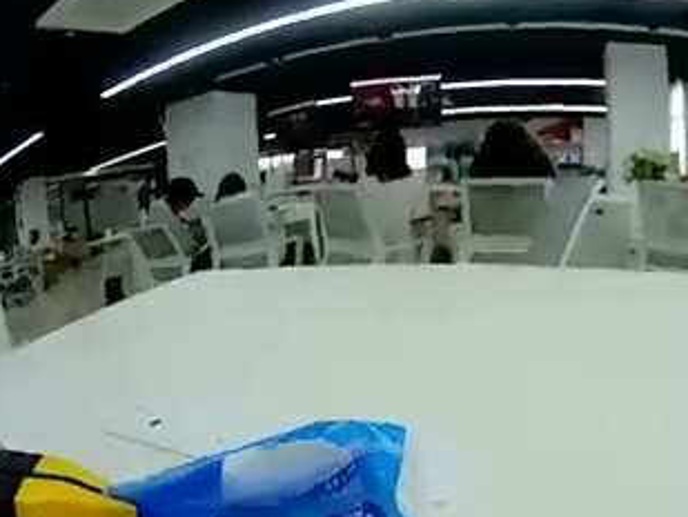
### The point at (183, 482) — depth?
141 millimetres

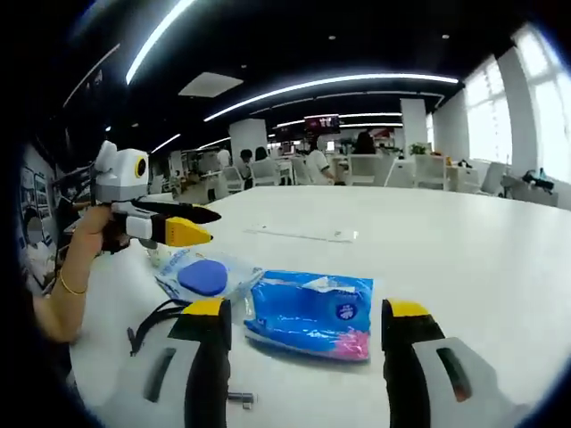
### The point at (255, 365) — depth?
148 millimetres

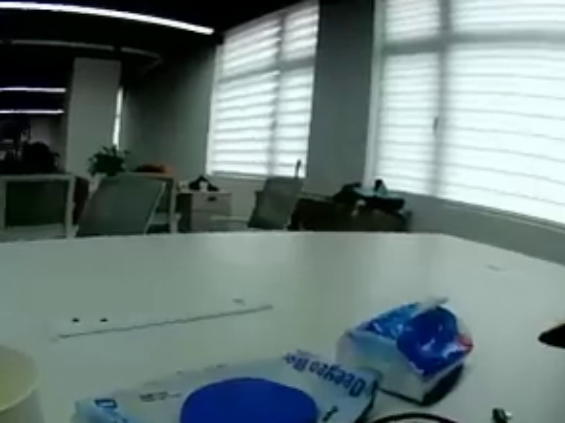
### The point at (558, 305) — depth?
740 millimetres

